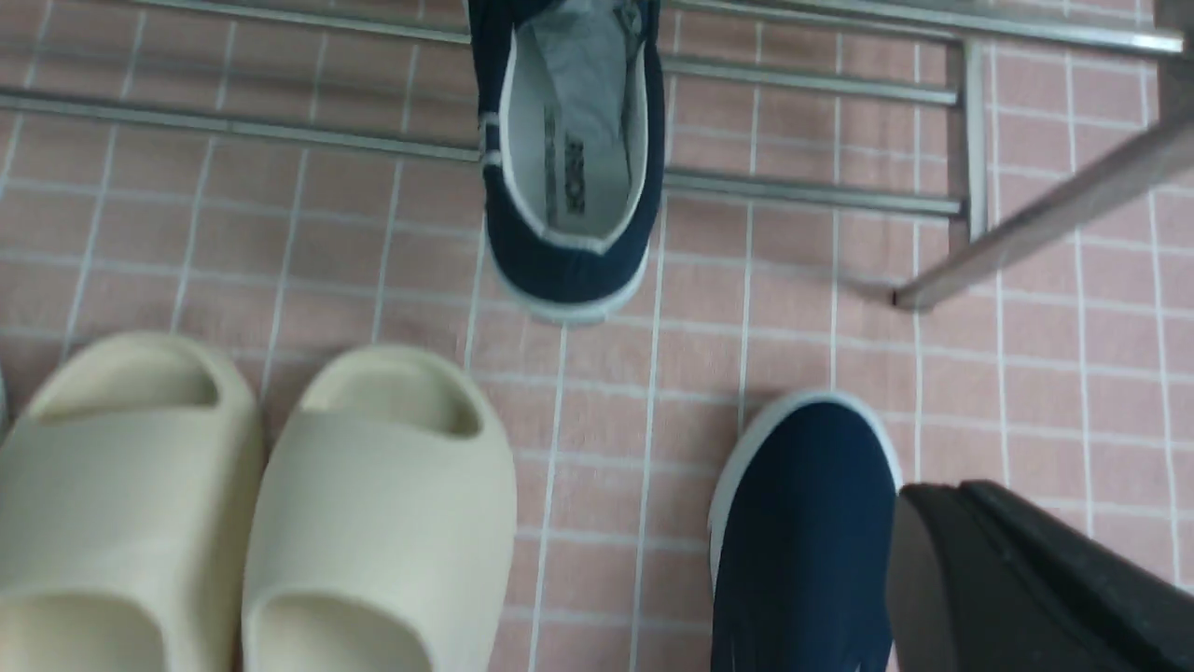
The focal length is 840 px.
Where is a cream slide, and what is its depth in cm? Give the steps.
Location: (383, 521)
Opposite edges: (256, 509), (515, 509)
Size in the image = 515 - 256 = 259 px
Physical size ≈ 11.4 cm
Depth = focal length × physical size / size in the image = 840 × 11.4 / 259 = 37.0 cm
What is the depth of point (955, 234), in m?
0.393
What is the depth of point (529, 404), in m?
0.428
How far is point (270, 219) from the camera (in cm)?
43.9
